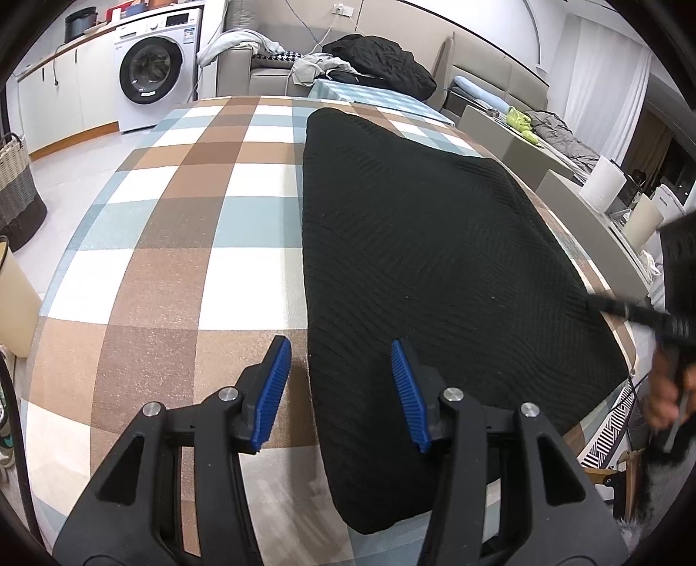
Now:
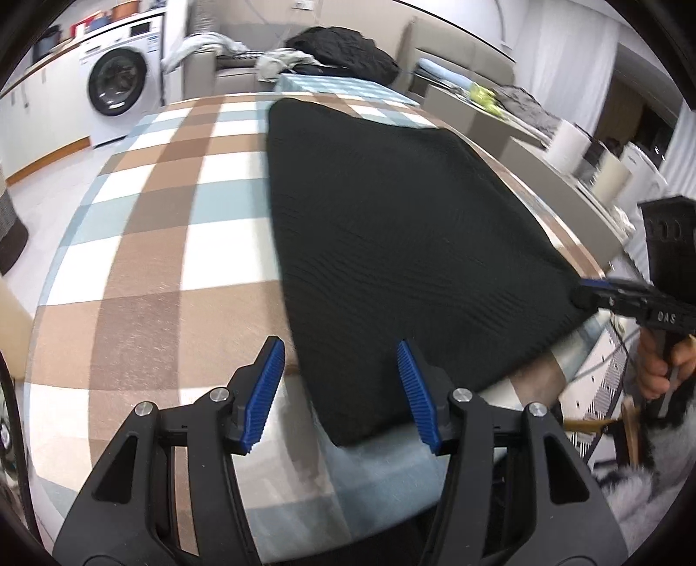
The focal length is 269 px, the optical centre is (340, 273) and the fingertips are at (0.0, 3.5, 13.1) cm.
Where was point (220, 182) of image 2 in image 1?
[250, 197]
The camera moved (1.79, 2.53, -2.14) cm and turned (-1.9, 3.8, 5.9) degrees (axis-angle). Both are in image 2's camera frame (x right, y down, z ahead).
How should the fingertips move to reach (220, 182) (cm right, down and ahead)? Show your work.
Match in image 1: (250, 197)
Lens distortion: too large to triangulate
Depth by eye ≈ 25.3 cm
Right of the camera ≈ -12.8 cm
Down from the camera ≈ -9.7 cm
From the fingertips = (right, down, depth) − fingertips = (-12.8, -9.7, 25.3) − (0.0, 3.5, 13.1) = (-12.8, -13.2, 12.2) cm
Between the fingers? no
